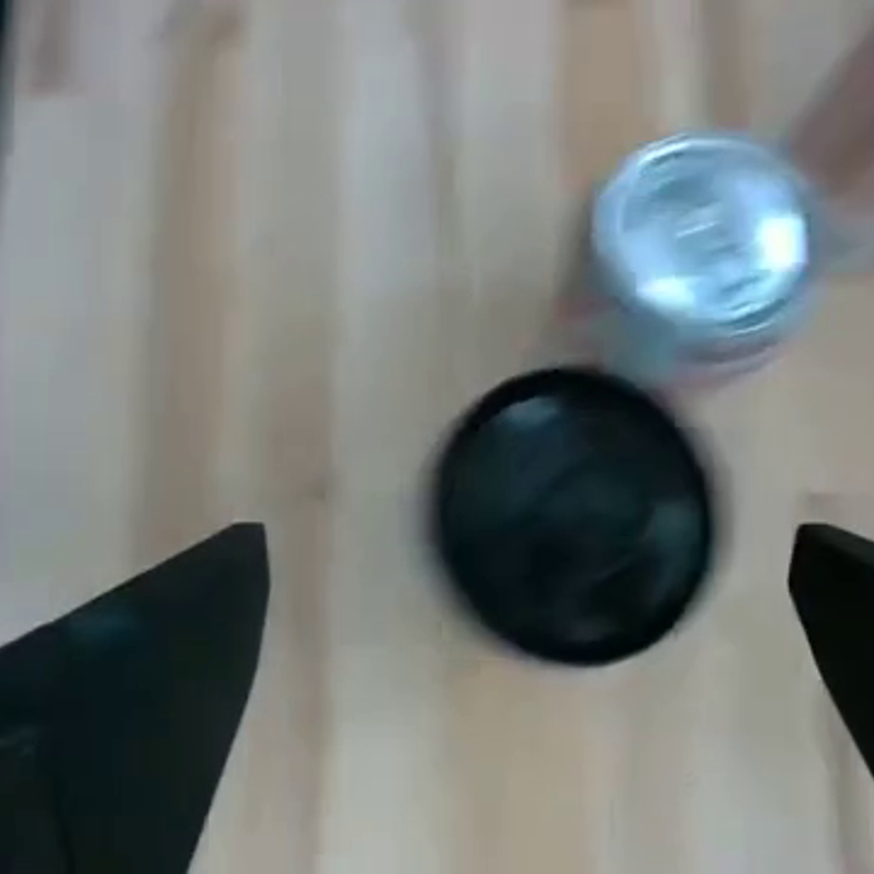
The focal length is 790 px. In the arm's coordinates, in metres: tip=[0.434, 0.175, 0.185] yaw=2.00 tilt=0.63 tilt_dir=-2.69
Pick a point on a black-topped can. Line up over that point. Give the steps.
Black-topped can: pixel (571, 513)
Going straight down, the gripper lands at: (539, 579)
Offset right in the image ~ 0.006 m
Offset up in the image ~ 0.011 m
Image right, in the arm's axes = (cos(yaw), sin(yaw)) = (cos(2.00), sin(2.00)) = (-0.416, 0.909)
Image up, in the arm's axes = (-sin(yaw), cos(yaw)) = (-0.909, -0.416)
Move = offset right * image right + offset up * image up = 0.006 * (-0.416, 0.909) + 0.011 * (-0.909, -0.416) = (-0.012, 0.001) m
Goal = tip + move = (0.434, 0.175) + (-0.012, 0.001) = (0.422, 0.176) m
Distance to move = sqrt((-0.012)**2 + 0.001**2) = 0.012 m
Already lined up (within 0.02 m)? 0.012 < 0.02, so yes
